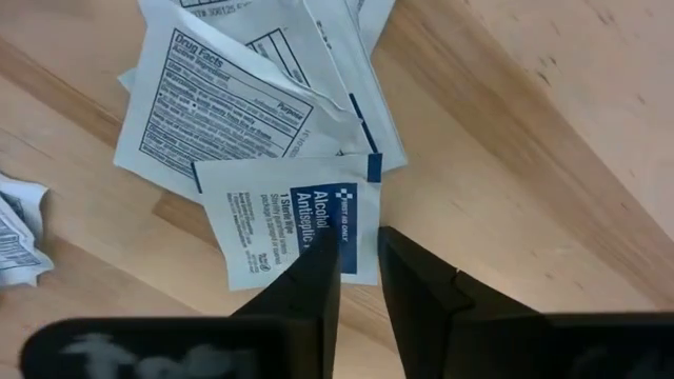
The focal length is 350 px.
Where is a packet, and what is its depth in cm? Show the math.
Location: (272, 199)
Opposite edges: (211, 224), (378, 219)
Size in pixels = √((378 − 211)² + (224 − 219)²) = 167 px
True size ≈ 5.2 cm
Depth = focal length × true size / size in pixels = 350 × 5.2 / 167 = 10.9 cm
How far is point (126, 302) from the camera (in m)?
0.129
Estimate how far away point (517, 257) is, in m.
0.113
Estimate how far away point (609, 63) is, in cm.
8.3
